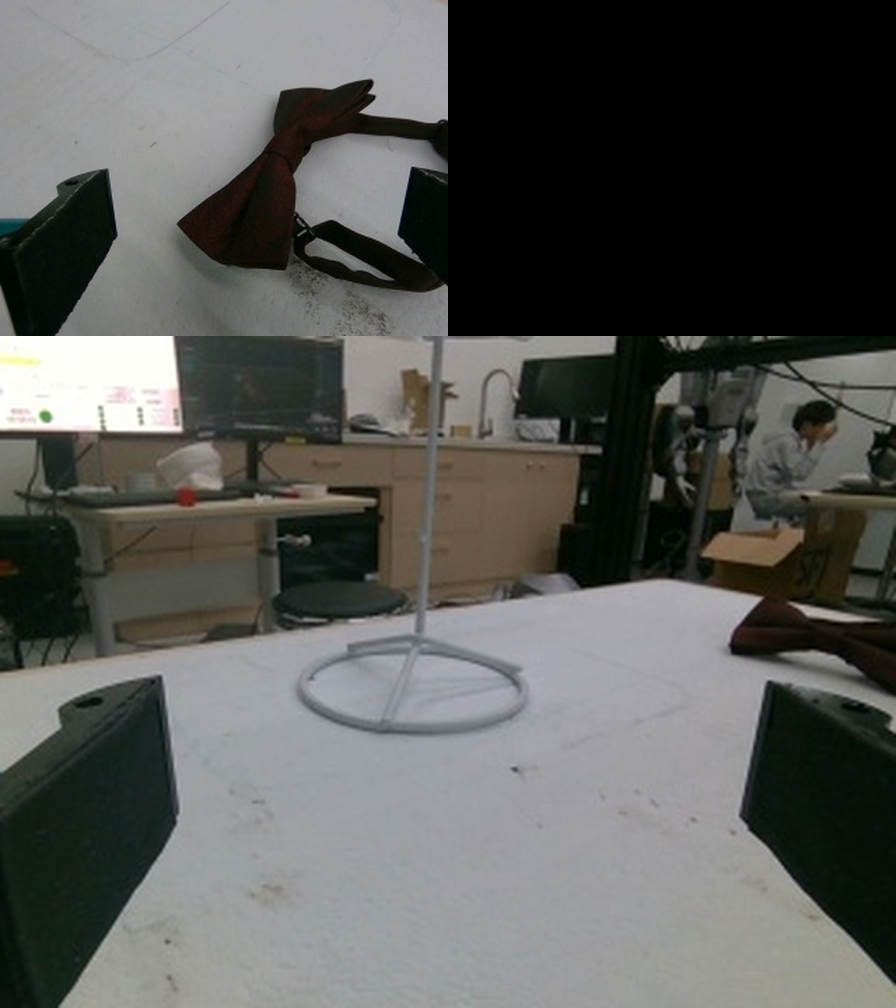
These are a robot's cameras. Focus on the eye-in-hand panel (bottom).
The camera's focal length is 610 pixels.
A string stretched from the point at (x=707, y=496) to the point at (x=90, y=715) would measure 3.8 m.
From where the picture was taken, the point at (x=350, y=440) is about 2.6 m away.
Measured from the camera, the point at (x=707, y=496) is 3.4 m away.
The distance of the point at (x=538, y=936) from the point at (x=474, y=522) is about 3.1 m.
